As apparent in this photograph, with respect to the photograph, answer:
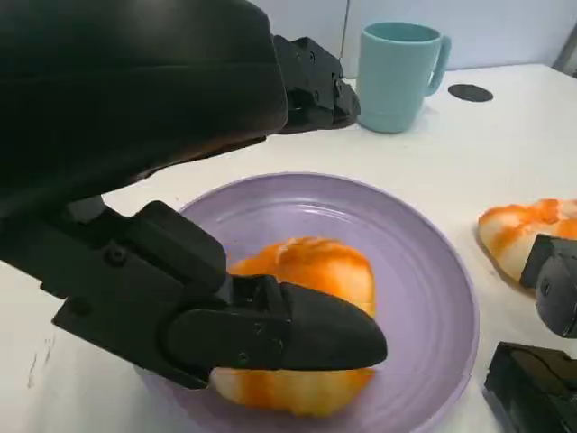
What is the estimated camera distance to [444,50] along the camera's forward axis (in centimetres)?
35.5

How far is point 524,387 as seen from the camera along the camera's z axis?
0.507ft

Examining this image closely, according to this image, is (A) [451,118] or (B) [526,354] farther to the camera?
(A) [451,118]

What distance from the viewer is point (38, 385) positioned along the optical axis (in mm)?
191

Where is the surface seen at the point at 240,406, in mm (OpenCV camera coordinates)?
(-25, 90, 168)

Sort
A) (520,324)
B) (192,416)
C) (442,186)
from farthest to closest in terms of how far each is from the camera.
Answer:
(442,186) → (520,324) → (192,416)

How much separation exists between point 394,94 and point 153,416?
1.085 ft

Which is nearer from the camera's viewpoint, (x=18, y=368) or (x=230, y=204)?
(x=18, y=368)

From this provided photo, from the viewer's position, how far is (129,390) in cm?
18.9

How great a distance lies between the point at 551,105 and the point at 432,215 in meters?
0.294

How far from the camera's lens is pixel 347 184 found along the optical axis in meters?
0.272

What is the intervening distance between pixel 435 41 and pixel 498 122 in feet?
0.493

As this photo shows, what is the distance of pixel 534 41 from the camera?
20.48 inches

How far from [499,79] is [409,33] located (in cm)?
23.1

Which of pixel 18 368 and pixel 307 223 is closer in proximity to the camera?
pixel 18 368

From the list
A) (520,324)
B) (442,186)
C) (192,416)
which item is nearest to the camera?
(192,416)

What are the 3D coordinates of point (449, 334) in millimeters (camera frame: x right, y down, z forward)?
(86, 64, 194)

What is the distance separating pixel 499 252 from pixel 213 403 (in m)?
0.203

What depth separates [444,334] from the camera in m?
0.197

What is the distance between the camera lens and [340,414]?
0.550 ft

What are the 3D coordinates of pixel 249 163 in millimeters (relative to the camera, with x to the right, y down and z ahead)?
(-42, -52, 341)

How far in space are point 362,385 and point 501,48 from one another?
1.810 feet

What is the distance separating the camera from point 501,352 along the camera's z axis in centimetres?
17.1
